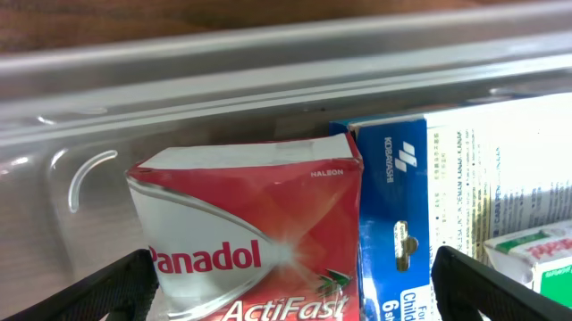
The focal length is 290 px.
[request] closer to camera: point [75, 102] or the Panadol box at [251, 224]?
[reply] the Panadol box at [251, 224]
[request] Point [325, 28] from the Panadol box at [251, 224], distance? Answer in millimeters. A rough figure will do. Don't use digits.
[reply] ninety millimetres
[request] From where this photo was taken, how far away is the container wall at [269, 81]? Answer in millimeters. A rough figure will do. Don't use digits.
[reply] one hundred twenty-one millimetres
